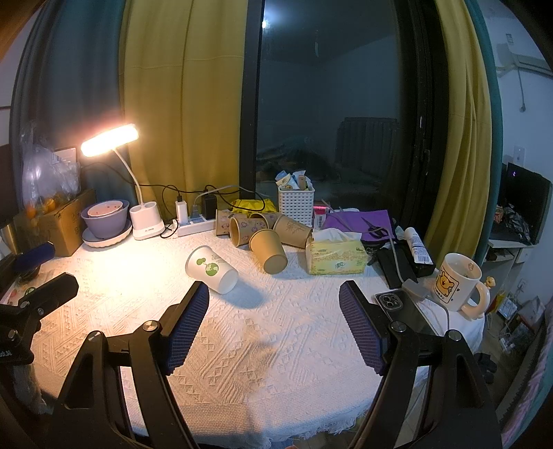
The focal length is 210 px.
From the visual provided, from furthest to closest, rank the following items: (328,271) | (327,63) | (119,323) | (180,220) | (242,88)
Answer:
(327,63)
(180,220)
(242,88)
(328,271)
(119,323)

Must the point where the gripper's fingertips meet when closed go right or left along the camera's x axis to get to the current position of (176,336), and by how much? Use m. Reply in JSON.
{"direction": "left", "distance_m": 0.040}

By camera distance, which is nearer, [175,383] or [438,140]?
[175,383]

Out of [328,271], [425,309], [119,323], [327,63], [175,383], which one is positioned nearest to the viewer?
[175,383]

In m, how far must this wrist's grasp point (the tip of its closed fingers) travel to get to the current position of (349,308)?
0.049

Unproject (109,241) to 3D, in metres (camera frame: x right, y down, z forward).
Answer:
(-0.453, 0.044, 0.457)

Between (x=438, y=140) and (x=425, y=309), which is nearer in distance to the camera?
(x=425, y=309)

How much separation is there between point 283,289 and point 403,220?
898 mm

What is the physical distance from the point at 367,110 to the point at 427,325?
0.903 m

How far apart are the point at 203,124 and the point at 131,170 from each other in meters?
0.248

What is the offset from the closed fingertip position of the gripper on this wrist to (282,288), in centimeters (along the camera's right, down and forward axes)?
(1.5, 8.2, 26.1)

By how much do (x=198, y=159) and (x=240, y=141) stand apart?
0.462 feet

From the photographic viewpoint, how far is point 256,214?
21.85 inches

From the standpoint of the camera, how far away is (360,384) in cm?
20.4

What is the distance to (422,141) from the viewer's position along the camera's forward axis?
0.775 meters

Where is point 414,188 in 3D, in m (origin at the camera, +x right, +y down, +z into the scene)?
(0.697, -0.185, 0.880)

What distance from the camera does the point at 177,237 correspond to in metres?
0.551

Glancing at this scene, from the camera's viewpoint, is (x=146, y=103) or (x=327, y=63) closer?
(x=146, y=103)

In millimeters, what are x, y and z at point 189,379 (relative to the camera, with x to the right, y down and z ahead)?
(-110, 200, 207)

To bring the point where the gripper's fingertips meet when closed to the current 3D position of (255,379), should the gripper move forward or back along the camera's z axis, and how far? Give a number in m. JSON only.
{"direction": "forward", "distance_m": 0.091}

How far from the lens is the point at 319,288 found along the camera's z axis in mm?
387

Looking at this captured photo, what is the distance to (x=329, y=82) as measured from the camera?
2.225 feet

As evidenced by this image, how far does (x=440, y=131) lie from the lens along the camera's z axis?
0.700 m

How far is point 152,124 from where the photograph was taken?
476mm

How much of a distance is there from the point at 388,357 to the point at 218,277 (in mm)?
319

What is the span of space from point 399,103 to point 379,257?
37.56 inches

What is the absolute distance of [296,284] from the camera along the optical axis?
401 millimetres
